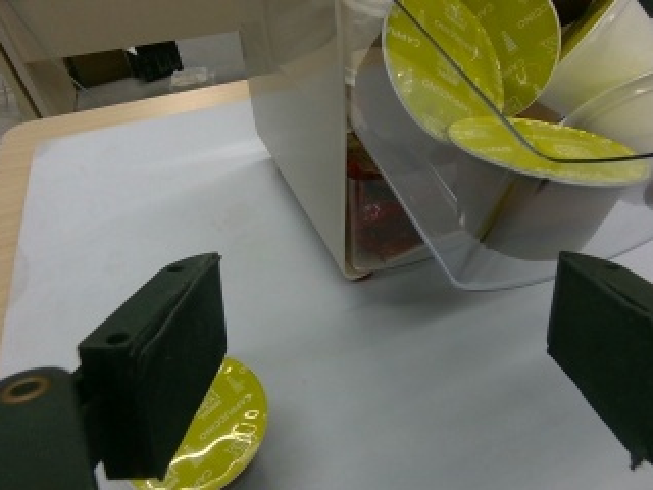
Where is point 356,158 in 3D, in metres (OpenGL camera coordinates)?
(0.012, 0.035, -0.180)

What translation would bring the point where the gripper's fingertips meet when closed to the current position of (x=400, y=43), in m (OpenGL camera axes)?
(0.006, 0.067, -0.020)

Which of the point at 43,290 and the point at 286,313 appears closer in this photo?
the point at 286,313

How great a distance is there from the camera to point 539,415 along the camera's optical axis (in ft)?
0.62

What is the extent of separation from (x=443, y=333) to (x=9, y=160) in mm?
399

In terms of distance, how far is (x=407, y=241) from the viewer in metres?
0.23

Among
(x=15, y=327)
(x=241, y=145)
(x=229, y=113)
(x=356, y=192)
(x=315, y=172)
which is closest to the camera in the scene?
(x=356, y=192)

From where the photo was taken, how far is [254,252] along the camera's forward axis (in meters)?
0.27

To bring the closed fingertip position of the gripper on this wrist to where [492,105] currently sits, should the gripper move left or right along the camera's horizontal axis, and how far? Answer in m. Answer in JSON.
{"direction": "right", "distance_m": 0.037}

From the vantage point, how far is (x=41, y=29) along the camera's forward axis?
4.352ft

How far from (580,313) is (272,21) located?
18.6 cm

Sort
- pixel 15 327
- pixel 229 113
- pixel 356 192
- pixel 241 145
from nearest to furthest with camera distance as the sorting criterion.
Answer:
pixel 356 192
pixel 15 327
pixel 241 145
pixel 229 113

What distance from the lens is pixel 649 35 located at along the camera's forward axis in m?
0.15

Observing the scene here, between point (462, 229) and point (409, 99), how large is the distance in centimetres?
4.3

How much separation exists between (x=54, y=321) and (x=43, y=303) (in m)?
0.02

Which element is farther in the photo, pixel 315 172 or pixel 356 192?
pixel 315 172

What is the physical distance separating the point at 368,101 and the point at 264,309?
129 mm

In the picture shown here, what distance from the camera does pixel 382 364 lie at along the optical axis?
8.33 inches

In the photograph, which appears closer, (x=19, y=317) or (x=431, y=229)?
(x=431, y=229)

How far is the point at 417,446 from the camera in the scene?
0.18m

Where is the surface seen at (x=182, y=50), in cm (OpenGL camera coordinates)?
(-70.0, 95.4, -219.1)

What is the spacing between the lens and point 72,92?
1.82 meters

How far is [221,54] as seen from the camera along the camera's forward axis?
213.9 centimetres

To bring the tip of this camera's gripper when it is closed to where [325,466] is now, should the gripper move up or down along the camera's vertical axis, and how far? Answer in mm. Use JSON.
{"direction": "down", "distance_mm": 84}

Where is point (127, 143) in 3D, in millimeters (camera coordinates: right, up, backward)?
(-162, 82, -368)

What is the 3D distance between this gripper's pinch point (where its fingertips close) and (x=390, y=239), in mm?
110

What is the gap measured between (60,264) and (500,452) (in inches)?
10.24
